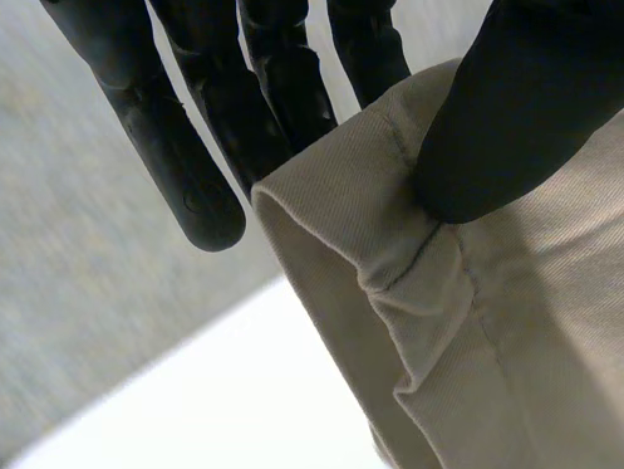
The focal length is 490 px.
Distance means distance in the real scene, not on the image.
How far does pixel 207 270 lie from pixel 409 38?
0.503m

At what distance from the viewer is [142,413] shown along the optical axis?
2.197ft

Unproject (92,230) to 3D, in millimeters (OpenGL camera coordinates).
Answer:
(-306, 5, -708)

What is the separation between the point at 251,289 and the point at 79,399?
294 mm

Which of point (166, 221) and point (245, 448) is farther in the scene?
point (166, 221)

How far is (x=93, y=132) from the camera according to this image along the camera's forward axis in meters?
0.689

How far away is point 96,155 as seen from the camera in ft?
2.278

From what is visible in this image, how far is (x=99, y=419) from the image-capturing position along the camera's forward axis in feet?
2.299

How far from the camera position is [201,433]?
23.08 inches

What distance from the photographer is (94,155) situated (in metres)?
0.694

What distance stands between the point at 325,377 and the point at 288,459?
0.100m

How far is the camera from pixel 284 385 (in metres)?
0.584

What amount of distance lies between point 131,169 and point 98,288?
6.97 inches

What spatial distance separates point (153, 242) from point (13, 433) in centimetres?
33.1

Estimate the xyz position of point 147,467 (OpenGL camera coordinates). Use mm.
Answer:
(-192, -272, -582)

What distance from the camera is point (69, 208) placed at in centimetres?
69.4

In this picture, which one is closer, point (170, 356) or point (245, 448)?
point (245, 448)

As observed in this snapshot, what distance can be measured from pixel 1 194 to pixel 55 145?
9.2 centimetres

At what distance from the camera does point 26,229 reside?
68.1 centimetres

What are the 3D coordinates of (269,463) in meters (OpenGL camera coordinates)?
(-0.043, -0.234, -0.504)
